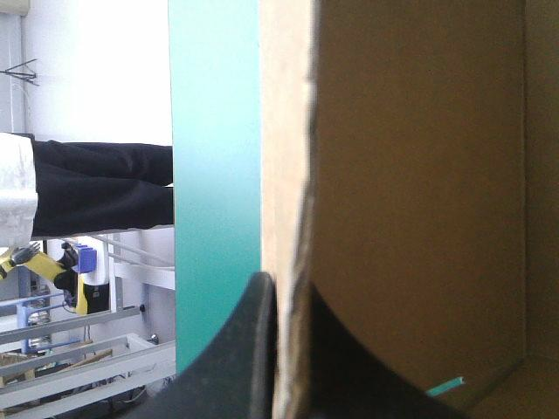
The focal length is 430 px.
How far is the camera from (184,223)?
55.7 cm

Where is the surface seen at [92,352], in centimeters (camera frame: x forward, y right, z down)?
(266.7, -112.4, 100.7)

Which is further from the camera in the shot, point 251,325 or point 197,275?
point 197,275

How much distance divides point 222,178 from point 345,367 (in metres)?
0.428

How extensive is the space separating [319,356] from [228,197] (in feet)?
1.352

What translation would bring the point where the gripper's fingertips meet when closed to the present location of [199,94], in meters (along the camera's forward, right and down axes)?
(0.405, -0.094, -0.145)

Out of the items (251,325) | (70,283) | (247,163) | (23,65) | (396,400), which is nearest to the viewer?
(396,400)

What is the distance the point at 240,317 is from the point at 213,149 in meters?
0.425

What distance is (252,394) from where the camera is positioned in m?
0.064

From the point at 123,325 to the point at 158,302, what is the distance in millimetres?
527

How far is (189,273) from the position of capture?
1.798 feet

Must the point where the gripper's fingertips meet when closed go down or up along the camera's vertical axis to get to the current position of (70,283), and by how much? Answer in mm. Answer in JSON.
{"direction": "down", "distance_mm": 620}

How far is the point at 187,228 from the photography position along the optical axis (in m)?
0.551

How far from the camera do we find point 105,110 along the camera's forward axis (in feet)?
9.586

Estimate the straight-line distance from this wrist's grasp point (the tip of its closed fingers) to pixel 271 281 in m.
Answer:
0.016

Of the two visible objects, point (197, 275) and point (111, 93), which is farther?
point (111, 93)

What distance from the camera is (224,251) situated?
19.32 inches

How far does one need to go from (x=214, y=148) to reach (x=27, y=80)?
4338mm

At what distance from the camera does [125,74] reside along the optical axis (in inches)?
105.54

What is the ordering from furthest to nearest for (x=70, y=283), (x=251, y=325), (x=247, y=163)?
1. (x=70, y=283)
2. (x=247, y=163)
3. (x=251, y=325)

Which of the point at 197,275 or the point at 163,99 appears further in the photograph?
the point at 163,99

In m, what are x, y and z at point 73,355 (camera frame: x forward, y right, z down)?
(2.600, -1.204, 1.002)

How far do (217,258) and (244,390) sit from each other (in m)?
0.443

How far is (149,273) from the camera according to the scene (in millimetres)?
2496

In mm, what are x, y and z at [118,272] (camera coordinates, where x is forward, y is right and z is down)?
(2802, -1017, 548)

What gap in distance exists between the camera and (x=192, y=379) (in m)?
0.069

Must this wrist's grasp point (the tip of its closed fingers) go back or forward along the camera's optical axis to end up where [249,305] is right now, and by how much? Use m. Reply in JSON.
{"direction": "back", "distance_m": 0.025}
